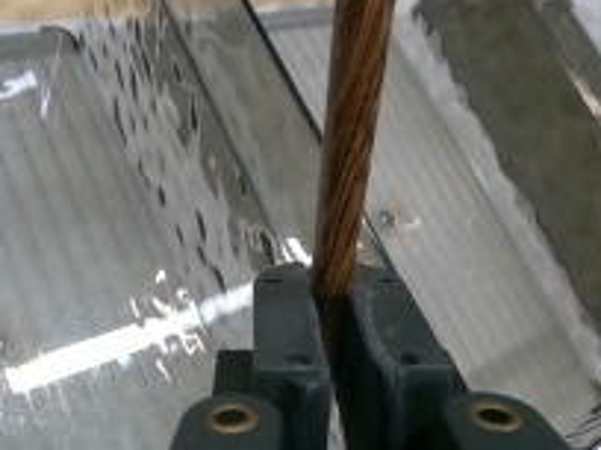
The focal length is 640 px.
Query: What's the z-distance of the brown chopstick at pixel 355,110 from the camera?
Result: Measured from the camera, the brown chopstick at pixel 355,110 is 8.5 cm away.
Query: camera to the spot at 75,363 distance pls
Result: The camera is separated from the spot at 75,363 by 21.9 cm.
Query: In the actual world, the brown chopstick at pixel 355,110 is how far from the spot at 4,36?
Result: The direct distance between the brown chopstick at pixel 355,110 and the spot at 4,36 works out to 23.4 cm.
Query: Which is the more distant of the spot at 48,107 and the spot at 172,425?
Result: Comparing the spot at 48,107 with the spot at 172,425, the object at greater depth is the spot at 48,107.
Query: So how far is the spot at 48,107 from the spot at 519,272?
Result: As the crow flies, the spot at 48,107 to the spot at 519,272 is 24.2 cm.
